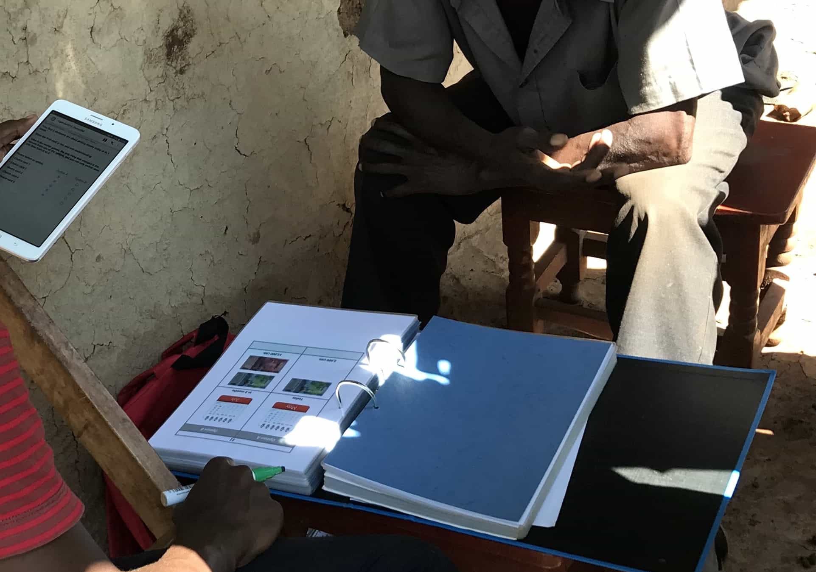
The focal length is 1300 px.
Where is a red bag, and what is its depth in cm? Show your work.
Position in the image: (155, 411)
Endpoints: (109, 553), (215, 316)
Size in the image = √((215 - 109)² + (553 - 316)²) = 260 px
Physical size ≈ 32.0 cm
Depth = focal length × physical size / size in the image = 1300 × 32.0 / 260 = 160.0 cm
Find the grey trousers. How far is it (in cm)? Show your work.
Position in the image: (636, 243)
Endpoints: (352, 243), (715, 230)
Size in the image = √((715 - 352)² + (243 - 230)²) = 363 px
Physical size ≈ 46.0 cm
Depth = focal length × physical size / size in the image = 1300 × 46.0 / 363 = 164.7 cm
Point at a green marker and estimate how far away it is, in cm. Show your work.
Position in the image: (186, 489)
Endpoints: (161, 499), (286, 468)
Size in the image = √((286 - 161)² + (499 - 468)²) = 129 px
Physical size ≈ 12.5 cm
Depth = focal length × physical size / size in the image = 1300 × 12.5 / 129 = 126.0 cm
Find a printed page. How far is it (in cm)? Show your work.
Position in the image: (277, 389)
Endpoints: (167, 463), (402, 315)
Size in the image = √((402 - 167)² + (463 - 315)²) = 278 px
Physical size ≈ 29.7 cm
Depth = focal length × physical size / size in the image = 1300 × 29.7 / 278 = 138.9 cm
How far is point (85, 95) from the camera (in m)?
1.54
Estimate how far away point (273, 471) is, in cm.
126.9
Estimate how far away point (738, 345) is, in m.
1.85
